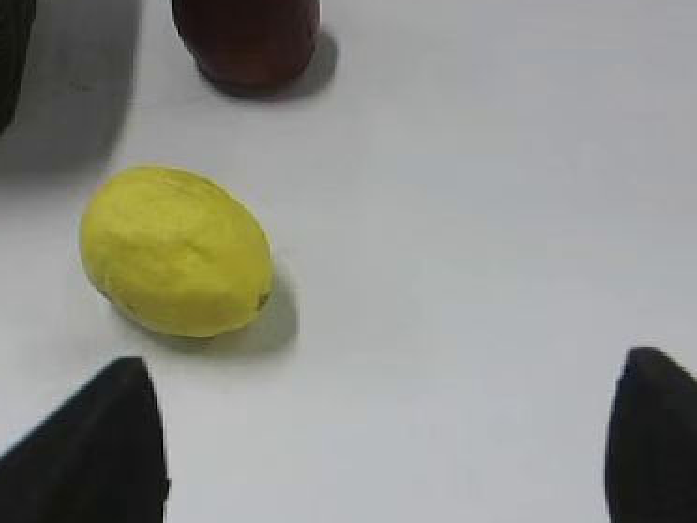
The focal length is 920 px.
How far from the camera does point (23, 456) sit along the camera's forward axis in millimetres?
96

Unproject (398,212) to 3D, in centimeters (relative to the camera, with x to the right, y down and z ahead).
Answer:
(2.3, -2.2, 41.9)

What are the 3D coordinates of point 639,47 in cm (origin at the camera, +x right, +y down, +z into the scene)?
(15.4, -11.3, 47.7)

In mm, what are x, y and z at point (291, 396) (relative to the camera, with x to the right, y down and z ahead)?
(-22, 53, 365)

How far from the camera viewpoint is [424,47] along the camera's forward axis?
48.5 cm

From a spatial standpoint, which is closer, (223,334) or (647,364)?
(647,364)

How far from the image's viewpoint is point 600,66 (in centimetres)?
46.9

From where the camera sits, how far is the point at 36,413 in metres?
0.37

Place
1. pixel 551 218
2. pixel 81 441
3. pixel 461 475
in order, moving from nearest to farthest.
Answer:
pixel 81 441 < pixel 461 475 < pixel 551 218

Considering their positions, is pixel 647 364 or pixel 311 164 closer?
pixel 647 364

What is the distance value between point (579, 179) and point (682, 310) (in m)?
0.08

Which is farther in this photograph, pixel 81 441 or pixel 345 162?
pixel 345 162

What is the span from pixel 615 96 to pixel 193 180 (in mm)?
224

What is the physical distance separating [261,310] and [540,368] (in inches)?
4.65

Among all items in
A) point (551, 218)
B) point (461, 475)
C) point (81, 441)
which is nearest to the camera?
point (81, 441)

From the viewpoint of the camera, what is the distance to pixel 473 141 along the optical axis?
44.3 cm

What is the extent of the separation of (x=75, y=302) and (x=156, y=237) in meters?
0.08

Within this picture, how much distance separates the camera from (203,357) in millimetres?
378

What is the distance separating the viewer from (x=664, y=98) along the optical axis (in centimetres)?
45.3

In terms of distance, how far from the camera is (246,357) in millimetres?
377

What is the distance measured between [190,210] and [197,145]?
118mm

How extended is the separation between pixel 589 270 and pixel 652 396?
0.30 metres

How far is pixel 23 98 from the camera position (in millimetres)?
473
